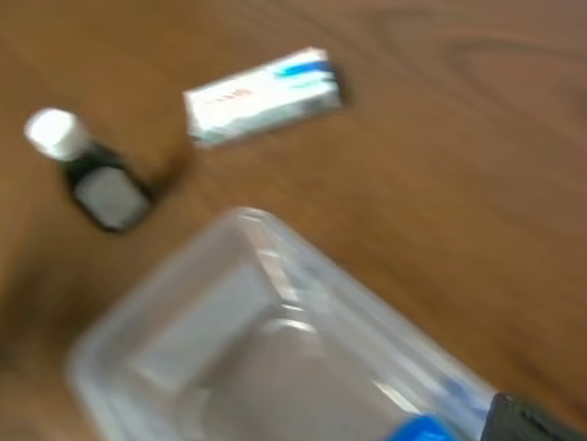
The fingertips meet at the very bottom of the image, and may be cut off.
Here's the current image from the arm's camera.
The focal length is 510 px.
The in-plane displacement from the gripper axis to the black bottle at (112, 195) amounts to 10 centimetres to the left and 6 centimetres down.
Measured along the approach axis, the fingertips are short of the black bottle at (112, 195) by 31 centimetres.
